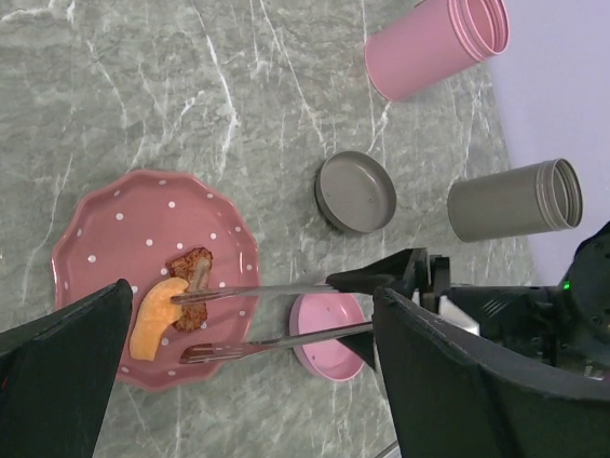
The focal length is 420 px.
Straight-line distance, gripper fingertips to the pink dotted plate at (137, 223)?
A: 15 cm B: 26 cm
Answer: B
How far do I need to slide sideways to line up with the grey lid at (356, 193)?
A: right 12 cm B: left 12 cm
Answer: A
Camera distance of the grey lid at (356, 193)?
A: 28 cm B: 55 cm
Answer: B
